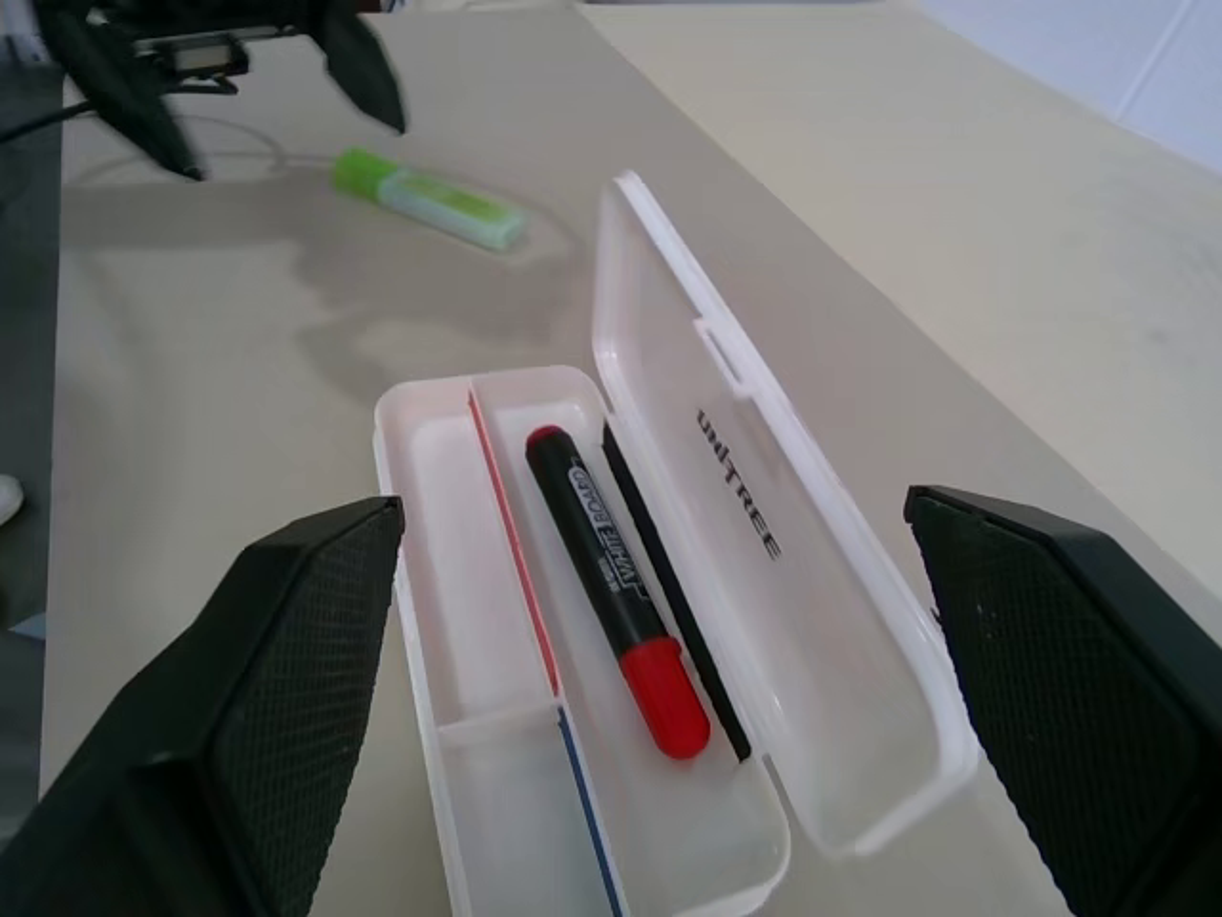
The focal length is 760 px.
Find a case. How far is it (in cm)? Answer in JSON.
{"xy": [566, 816], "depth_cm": 21.6}
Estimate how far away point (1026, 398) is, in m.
0.363
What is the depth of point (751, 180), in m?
0.473
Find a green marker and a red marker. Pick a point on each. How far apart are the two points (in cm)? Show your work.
Green marker: at (417, 195), depth ~ 39.5 cm
Red marker: at (646, 650), depth ~ 23.2 cm
Gap across the image ~ 22.6 cm
Depth gap = 39.5 - 23.2 = 16.3 cm
Total distance = sqrt(gap across the image**2 + depth gap**2) = sqrt(22.6**2 + 16.3**2) = 27.9 cm
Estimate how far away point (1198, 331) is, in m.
0.416
